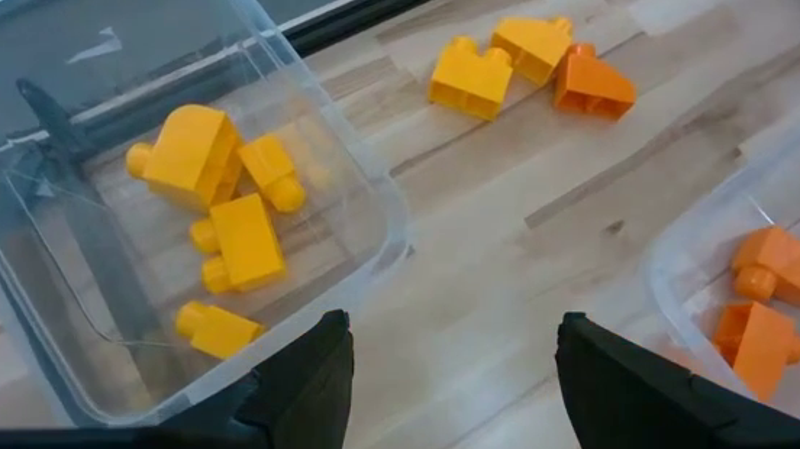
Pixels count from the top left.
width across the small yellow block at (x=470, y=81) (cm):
6.2
